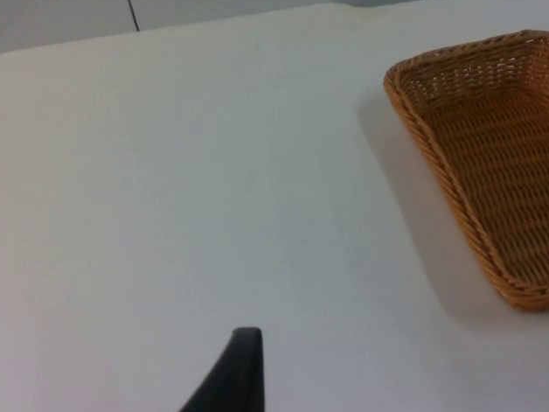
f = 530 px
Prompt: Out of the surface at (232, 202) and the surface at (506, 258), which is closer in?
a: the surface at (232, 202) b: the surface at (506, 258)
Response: b

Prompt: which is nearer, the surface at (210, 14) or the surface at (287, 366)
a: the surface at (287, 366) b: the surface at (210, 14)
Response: a

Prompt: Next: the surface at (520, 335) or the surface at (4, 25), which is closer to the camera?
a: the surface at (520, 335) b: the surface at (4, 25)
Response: a

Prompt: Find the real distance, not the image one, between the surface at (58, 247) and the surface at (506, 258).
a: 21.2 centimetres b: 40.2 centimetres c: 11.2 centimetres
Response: b

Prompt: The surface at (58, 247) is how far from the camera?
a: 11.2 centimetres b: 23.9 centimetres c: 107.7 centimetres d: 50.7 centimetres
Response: d

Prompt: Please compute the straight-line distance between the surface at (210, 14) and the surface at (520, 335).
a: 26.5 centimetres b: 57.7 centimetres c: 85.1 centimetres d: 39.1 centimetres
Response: b

